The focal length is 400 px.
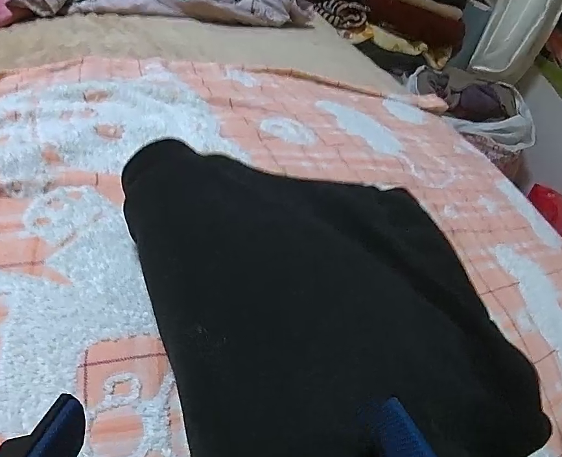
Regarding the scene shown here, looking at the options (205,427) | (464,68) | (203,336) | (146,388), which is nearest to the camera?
(205,427)

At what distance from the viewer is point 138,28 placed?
2.140 feet

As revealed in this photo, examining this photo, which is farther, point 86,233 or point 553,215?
point 553,215

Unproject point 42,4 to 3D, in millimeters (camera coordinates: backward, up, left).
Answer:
(-641, 506, 473)

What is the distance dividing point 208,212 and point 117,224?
0.09 metres

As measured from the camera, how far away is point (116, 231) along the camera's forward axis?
25.1 centimetres

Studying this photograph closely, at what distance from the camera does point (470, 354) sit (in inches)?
7.33

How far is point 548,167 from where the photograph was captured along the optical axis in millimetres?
1452

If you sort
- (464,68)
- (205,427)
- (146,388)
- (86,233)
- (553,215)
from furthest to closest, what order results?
1. (464,68)
2. (553,215)
3. (86,233)
4. (146,388)
5. (205,427)

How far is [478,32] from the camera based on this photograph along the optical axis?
5.050 ft

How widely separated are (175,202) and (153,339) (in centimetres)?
7.5

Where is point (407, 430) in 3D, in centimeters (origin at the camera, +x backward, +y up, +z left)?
(-8.9, -4.9, -3.4)

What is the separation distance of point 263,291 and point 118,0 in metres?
0.83

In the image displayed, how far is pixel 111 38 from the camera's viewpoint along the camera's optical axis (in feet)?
1.90

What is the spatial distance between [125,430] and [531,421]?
205 mm

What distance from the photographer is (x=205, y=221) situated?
7.93 inches

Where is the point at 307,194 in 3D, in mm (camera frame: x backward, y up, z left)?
(-254, 22, -17)

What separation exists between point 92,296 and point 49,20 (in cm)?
75.2

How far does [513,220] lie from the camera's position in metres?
0.45

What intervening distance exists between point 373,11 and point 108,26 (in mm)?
1223

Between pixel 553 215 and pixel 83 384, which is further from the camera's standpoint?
pixel 553 215

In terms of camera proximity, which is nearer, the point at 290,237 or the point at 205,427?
the point at 205,427

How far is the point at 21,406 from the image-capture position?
14.8 cm
